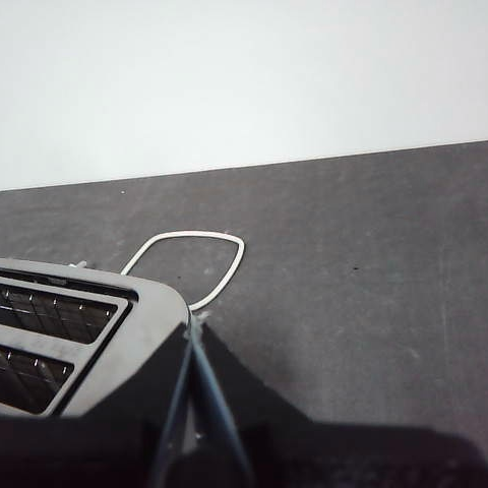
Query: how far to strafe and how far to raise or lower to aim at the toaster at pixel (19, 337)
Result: Lining the jaws up with the toaster at pixel (19, 337) requires a translation of 12.3 cm left and 10.1 cm down.
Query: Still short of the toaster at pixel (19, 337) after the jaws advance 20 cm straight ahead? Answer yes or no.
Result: no
